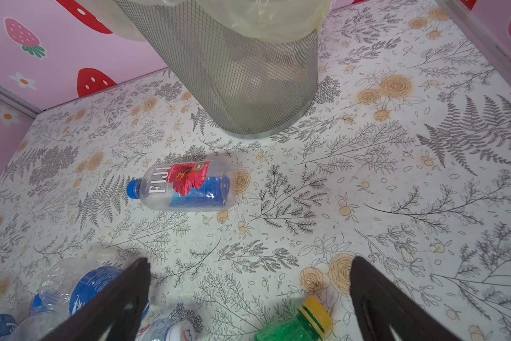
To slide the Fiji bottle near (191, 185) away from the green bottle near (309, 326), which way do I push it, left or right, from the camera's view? left
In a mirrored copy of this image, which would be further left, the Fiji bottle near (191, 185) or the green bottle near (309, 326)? the green bottle
